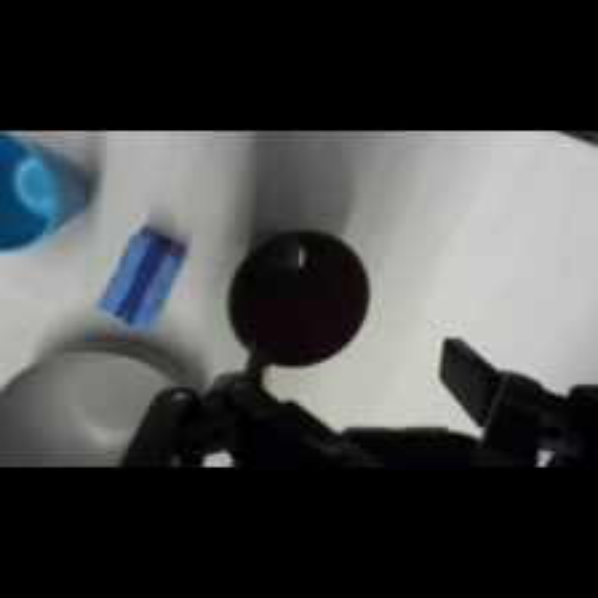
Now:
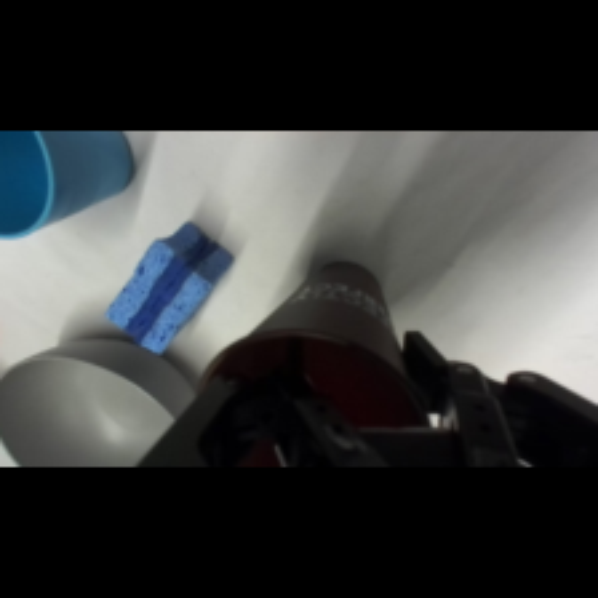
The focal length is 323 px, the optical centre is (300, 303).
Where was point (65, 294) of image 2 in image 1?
[34, 318]
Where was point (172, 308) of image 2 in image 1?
[153, 287]
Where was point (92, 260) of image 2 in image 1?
[58, 278]
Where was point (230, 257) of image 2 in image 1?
[184, 247]
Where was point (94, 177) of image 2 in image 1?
[70, 198]
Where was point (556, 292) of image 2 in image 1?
[405, 221]
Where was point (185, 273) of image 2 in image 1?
[160, 256]
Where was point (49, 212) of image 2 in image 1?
[51, 223]
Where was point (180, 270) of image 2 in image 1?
[156, 254]
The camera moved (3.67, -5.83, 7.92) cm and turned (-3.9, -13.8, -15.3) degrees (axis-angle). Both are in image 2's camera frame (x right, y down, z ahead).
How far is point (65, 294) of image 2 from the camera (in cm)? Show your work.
In image 1: (34, 318)
Lens distortion: small
Without the rotation = (34, 318) rotated by (3.9, 13.8, 15.3) degrees = (150, 244)
Shift in x = 150 - 65 = 85 px
Pixels from centre = 150 - 300 = -150 px
Depth = (focal length × move right - pixels from centre × move ahead) / shift = (323 × 3.67 - (-150) × 7.92) / 85 = (1185.41 - (-1188)) / 85 = 2373.41 / 85 = 27.9 cm
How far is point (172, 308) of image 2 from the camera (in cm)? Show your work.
In image 1: (153, 287)
Lens distortion: small
Without the rotation = (153, 287) rotated by (3.9, 13.8, 15.3) degrees = (249, 241)
Shift in x = 249 - 172 = 77 px
Pixels from centre = 249 - 300 = -51 px
Depth = (focal length × move right - pixels from centre × move ahead) / shift = (323 × 3.67 - (-51) × 7.92) / 77 = (1185.41 - (-403.92)) / 77 = 1589.33 / 77 = 20.6 cm
